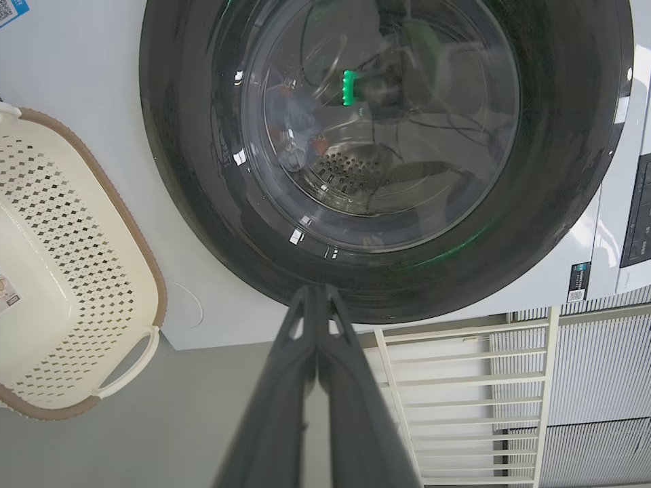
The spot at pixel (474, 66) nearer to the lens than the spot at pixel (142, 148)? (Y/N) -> Y
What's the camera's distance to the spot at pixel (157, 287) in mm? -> 440 millimeters
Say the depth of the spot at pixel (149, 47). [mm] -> 298 millimeters
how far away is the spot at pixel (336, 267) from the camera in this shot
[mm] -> 410 millimeters
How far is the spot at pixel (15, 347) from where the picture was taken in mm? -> 376 millimeters
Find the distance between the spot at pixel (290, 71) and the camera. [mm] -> 355 millimeters
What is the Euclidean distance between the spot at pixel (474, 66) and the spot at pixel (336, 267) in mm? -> 262 millimeters
